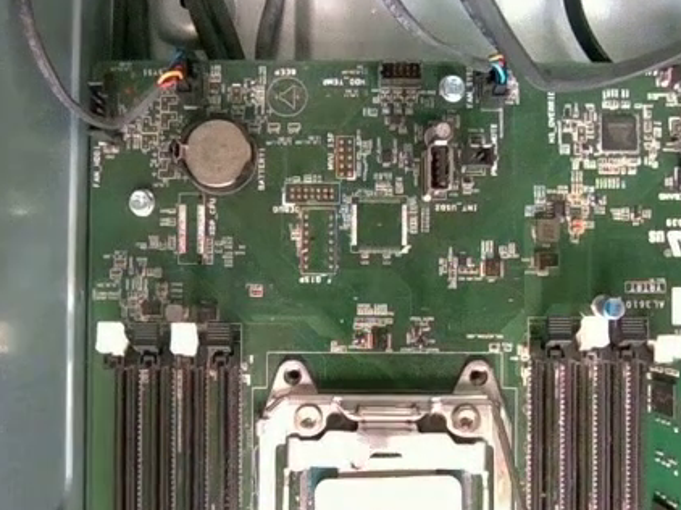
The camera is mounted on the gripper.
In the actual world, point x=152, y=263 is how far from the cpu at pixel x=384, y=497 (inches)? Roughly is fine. 4 inches
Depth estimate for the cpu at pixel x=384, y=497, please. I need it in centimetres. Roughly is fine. 18 centimetres
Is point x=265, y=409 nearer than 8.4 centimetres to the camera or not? nope
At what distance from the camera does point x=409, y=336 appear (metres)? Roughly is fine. 0.19 metres
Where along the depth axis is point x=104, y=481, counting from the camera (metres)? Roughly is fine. 0.19 metres
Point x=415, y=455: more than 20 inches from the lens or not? nope
